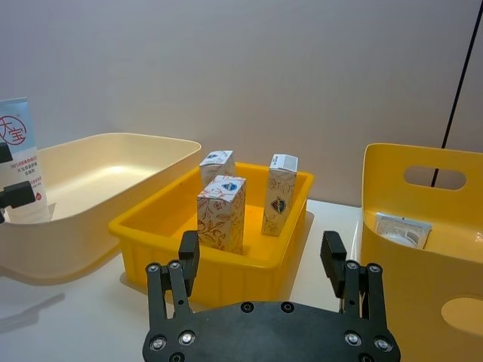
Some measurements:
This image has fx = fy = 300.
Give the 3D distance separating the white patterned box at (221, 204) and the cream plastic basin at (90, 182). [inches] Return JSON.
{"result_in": 15.7}
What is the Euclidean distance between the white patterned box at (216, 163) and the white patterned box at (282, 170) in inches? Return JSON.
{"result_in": 3.3}
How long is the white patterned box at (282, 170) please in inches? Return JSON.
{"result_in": 4.4}
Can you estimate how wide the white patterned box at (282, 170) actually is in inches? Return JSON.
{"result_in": 1.3}
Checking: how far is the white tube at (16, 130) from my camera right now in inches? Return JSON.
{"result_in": 15.2}
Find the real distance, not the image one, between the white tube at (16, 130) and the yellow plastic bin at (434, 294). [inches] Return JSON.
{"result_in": 19.1}
